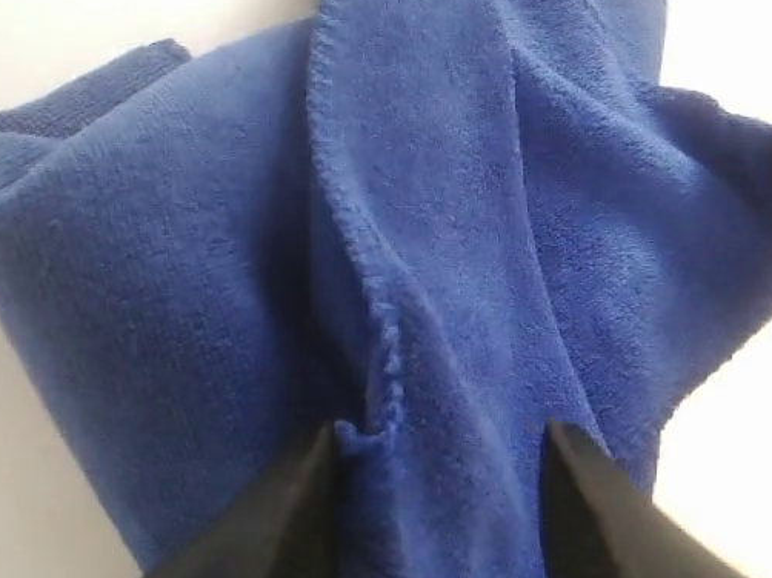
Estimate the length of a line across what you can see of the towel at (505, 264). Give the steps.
Real size: about 16.8 cm
Edge pixels: (99, 494), (756, 123)
Size in pixels = sqrt((756 - 99)^2 + (494 - 123)^2) = 755 px
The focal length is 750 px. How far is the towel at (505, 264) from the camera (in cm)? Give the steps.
Depth = focal length * real size / size in pixels = 750 * 16.8 / 755 = 16.7 cm
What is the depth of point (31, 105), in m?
0.14
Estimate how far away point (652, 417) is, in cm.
17.4
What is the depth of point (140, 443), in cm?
12.5
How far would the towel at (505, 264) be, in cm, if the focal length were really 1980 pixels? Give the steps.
Depth = focal length * real size / size in pixels = 1980 * 16.8 / 755 = 44.1 cm
